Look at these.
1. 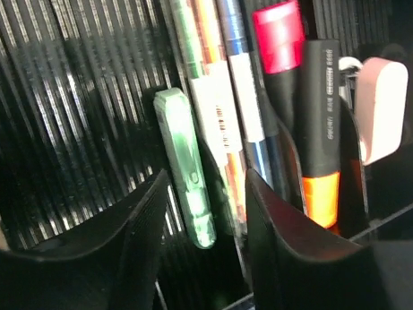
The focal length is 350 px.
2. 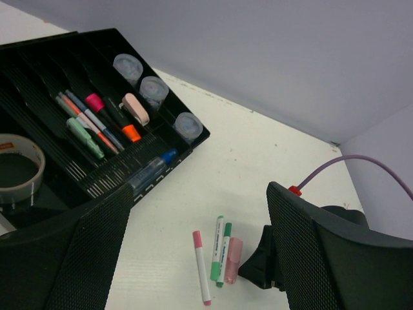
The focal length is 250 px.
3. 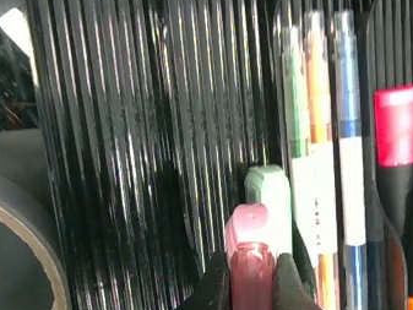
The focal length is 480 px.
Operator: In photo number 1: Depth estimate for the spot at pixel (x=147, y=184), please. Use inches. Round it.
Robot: ~5 in.
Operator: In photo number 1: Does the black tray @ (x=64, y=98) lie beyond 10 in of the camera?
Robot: No.
